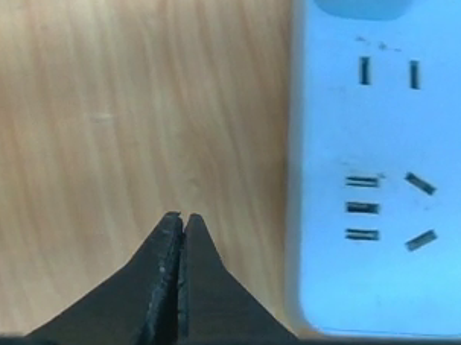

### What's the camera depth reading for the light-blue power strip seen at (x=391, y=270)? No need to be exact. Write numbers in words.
fifteen centimetres

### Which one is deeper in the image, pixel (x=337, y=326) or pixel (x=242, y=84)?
pixel (x=242, y=84)

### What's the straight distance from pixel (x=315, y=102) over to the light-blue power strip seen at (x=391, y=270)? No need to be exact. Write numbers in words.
four centimetres

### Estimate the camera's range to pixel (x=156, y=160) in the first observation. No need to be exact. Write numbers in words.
eighteen centimetres

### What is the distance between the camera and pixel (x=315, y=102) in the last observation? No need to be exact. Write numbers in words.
sixteen centimetres

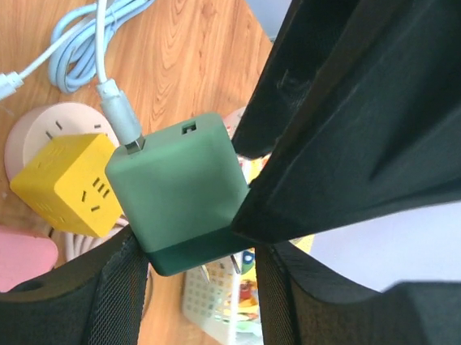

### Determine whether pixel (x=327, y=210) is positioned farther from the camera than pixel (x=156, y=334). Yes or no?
no

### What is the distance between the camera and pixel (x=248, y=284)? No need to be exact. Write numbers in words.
fifty-four centimetres

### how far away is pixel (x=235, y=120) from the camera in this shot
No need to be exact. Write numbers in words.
forty-six centimetres

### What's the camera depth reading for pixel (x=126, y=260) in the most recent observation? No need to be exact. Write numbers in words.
ten centimetres

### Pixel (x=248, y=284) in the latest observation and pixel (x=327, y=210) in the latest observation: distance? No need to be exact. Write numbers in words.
forty-nine centimetres

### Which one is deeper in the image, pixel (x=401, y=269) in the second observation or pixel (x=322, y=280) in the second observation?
pixel (x=401, y=269) in the second observation

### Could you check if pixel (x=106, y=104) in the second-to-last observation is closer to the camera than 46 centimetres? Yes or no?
yes

